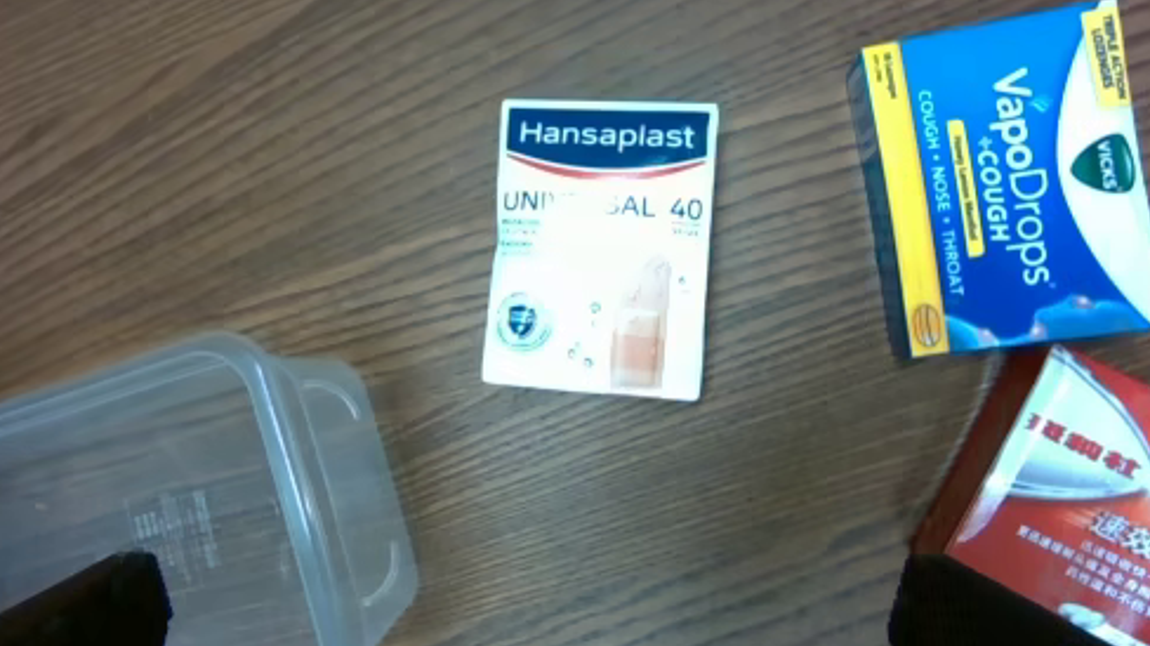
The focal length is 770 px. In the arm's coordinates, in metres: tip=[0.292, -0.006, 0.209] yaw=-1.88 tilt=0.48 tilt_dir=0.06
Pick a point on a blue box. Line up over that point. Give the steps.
Blue box: pixel (993, 102)
Going straight down, the gripper lands at: (620, 411)
Gap right in the image ≈ 0.128 m
Gap up in the image ≈ 0.112 m
Image right, in the arm's axes = (cos(yaw), sin(yaw)) = (cos(-1.88), sin(-1.88)) = (-0.304, -0.953)
Image up, in the arm's axes = (-sin(yaw), cos(yaw)) = (0.953, -0.304)
Move = gap right × image right + gap up × image up = 0.128 × (-0.304, -0.953) + 0.112 × (0.953, -0.304) = (0.068, -0.156) m
Target = tip + move = (0.292, -0.006) + (0.068, -0.156) = (0.360, -0.162) m
Distance to move = √(0.068² + (-0.156)²) = 0.170 m
Lined up before moving (within 0.02 m)? 0.170 ≥ 0.02, so no
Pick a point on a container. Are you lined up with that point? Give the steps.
Container: pixel (199, 456)
Going straight down, the gripper lands at: (620, 411)
Gap right in the image ≈ -0.189 m
Gap up in the image ≈ -0.025 m
Image right, in the arm's axes = (cos(yaw), sin(yaw)) = (cos(-1.88), sin(-1.88)) = (-0.304, -0.953)
Image up, in the arm's axes = (-sin(yaw), cos(yaw)) = (0.953, -0.304)
Move = gap right × image right + gap up × image up = -0.189 × (-0.304, -0.953) + (-0.025) × (0.953, -0.304) = (0.034, 0.188) m
Target = tip + move = (0.292, -0.006) + (0.034, 0.188) = (0.326, 0.182) m
Distance to move = √(0.034² + 0.188²) = 0.191 m
Lined up (within 0.02 m)? 0.191 ≥ 0.02, so no
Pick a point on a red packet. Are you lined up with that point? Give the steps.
Red packet: pixel (1104, 475)
Going straight down, the gripper lands at: (620, 411)
Gap right in the image ≈ 0.160 m
Gap up in the image ≈ -0.013 m
Image right, in the arm's axes = (cos(yaw), sin(yaw)) = (cos(-1.88), sin(-1.88)) = (-0.304, -0.953)
Image up, in the arm's axes = (-sin(yaw), cos(yaw)) = (0.953, -0.304)
Move = gap right × image right + gap up × image up = 0.160 × (-0.304, -0.953) + (-0.013) × (0.953, -0.304) = (-0.061, -0.149) m
Target = tip + move = (0.292, -0.006) + (-0.061, -0.149) = (0.231, -0.155) m
Distance to move = √((-0.061)² + (-0.149)²) = 0.161 m
Lined up (within 0.02 m)? 0.161 ≥ 0.02, so no
